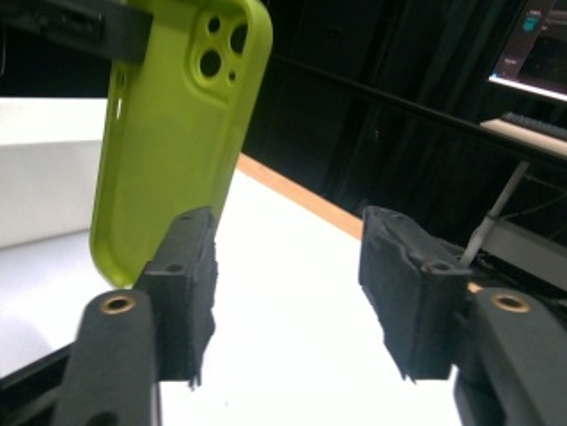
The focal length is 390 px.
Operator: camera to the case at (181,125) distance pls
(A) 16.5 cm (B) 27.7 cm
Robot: (A) 16.5 cm
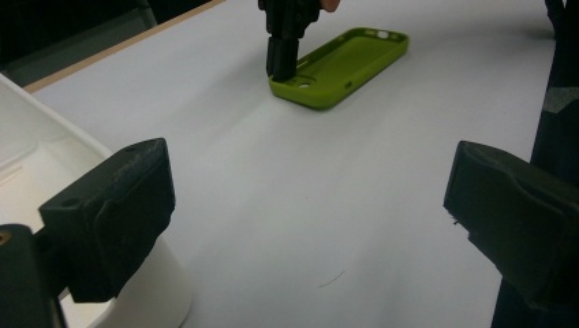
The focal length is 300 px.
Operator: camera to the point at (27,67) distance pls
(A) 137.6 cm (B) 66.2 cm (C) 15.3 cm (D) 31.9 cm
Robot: (A) 137.6 cm
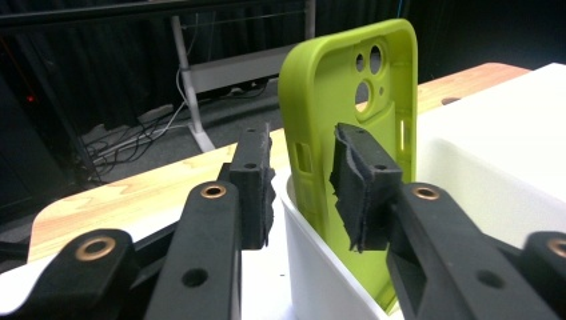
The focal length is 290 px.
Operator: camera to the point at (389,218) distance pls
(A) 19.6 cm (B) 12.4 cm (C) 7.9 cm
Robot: (C) 7.9 cm
